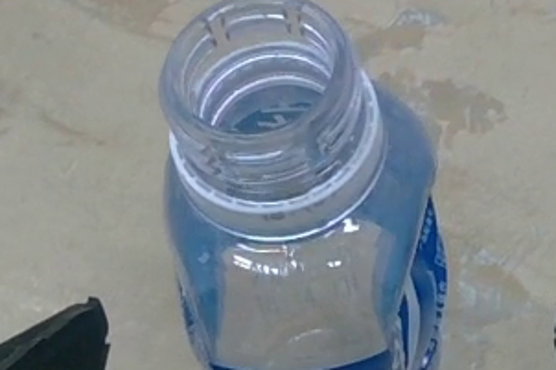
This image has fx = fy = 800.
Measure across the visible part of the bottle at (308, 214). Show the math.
True size ≈ 4.5 cm
Edge pixels: (169, 228), (429, 202)
Apparent size = √((429 − 169)² + (228 − 202)²) = 261 px
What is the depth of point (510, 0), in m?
0.380
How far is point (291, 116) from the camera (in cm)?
11.2
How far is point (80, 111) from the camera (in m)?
0.344
